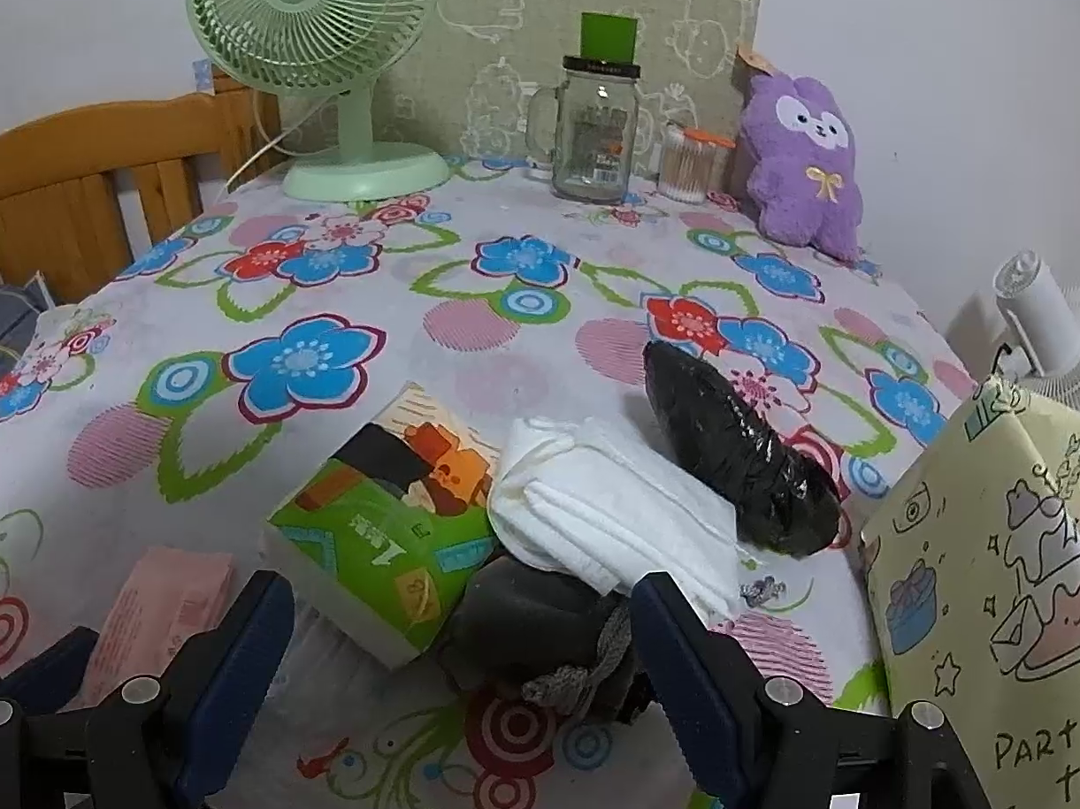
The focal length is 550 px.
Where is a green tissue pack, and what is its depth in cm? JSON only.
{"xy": [391, 526], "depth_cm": 14.1}
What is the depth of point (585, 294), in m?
0.332
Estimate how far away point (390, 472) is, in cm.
15.3
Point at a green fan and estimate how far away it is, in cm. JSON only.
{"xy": [325, 35], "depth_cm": 33.2}
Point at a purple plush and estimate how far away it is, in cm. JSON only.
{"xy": [807, 164], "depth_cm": 40.4}
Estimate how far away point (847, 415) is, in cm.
25.1
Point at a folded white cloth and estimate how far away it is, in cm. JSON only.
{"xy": [608, 513], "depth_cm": 13.0}
